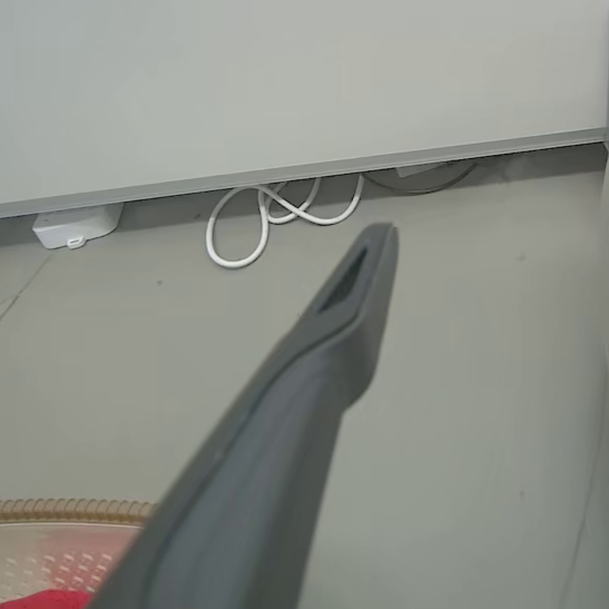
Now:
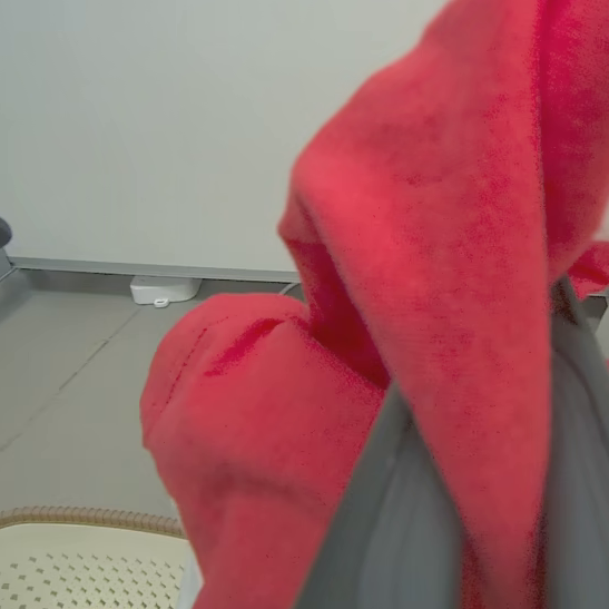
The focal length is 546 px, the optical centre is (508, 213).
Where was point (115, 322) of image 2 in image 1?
[25, 273]
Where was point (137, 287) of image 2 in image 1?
[41, 229]
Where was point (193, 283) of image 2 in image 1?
[111, 211]
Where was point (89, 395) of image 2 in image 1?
[4, 361]
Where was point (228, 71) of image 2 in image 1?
out of view
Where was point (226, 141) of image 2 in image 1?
[80, 13]
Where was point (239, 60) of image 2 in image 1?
out of view
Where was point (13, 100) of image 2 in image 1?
out of view
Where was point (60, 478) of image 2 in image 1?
out of view
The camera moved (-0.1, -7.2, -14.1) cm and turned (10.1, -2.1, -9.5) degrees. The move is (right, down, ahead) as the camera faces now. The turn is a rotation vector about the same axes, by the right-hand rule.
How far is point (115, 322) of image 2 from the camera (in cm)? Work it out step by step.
In image 1: (25, 273)
Lens distortion: too large to triangulate
Estimated depth ≈ 82.2 cm
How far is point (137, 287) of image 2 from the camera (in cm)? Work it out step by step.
In image 1: (41, 229)
Lens distortion: too large to triangulate
Estimated depth ≈ 84.9 cm
